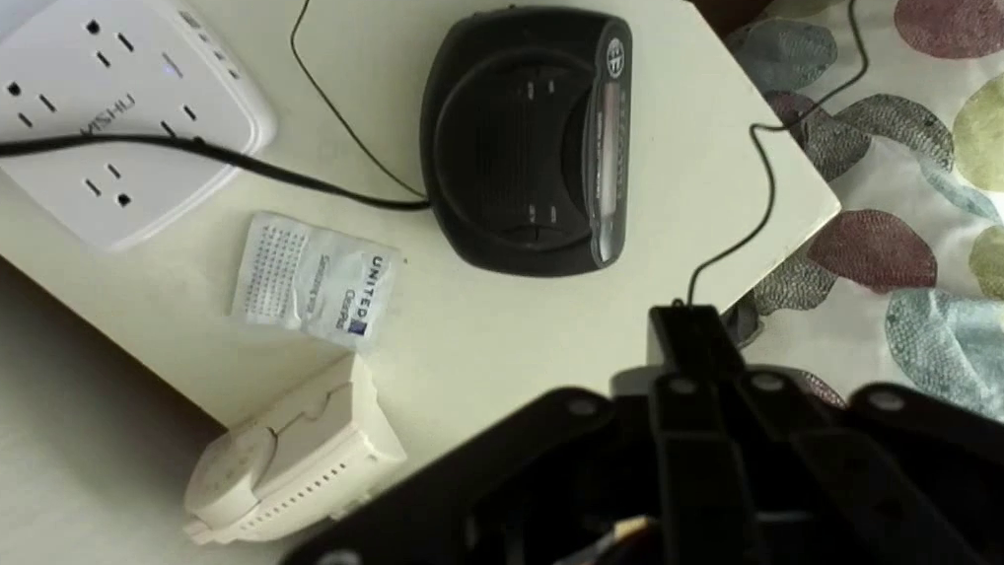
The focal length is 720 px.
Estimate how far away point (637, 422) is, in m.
0.125
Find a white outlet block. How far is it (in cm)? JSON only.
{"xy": [114, 107], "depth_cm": 32.3}
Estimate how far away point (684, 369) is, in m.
0.136
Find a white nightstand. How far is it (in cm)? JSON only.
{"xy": [473, 339], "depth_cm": 41.8}
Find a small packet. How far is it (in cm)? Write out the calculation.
Location: (317, 280)
Opposite edges: (240, 263), (387, 300)
Apparent size = sqrt((387 - 240)**2 + (300 - 263)**2) = 152 px
Physical size ~ 7.8 cm
Distance from the camera = focal length * physical size / apparent size = 720 * 7.8 / 152 = 36.9 cm
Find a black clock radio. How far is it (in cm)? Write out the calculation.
Location: (524, 143)
Opposite edges: (519, 275), (529, 7)
Apparent size = sqrt((529 - 519)**2 + (275 - 7)**2) = 268 px
Physical size ~ 13.3 cm
Distance from the camera = focal length * physical size / apparent size = 720 * 13.3 / 268 = 35.7 cm
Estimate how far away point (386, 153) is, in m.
0.386
